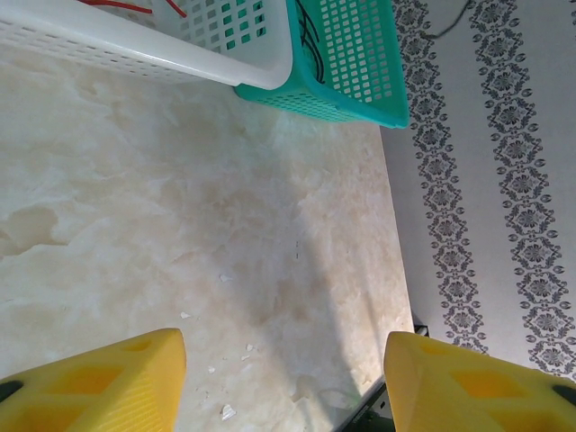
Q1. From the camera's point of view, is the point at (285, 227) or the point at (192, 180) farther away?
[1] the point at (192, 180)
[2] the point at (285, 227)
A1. 2

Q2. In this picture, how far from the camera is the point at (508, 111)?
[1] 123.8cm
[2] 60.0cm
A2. 2

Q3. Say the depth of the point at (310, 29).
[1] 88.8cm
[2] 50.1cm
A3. 2

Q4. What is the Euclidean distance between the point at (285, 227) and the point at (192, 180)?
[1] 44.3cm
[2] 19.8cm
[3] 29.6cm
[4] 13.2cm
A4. 4

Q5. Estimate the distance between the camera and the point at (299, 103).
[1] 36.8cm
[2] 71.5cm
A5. 1

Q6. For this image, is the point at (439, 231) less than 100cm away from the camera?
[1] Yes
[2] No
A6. 1

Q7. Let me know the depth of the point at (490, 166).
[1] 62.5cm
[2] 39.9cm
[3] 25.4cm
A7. 1

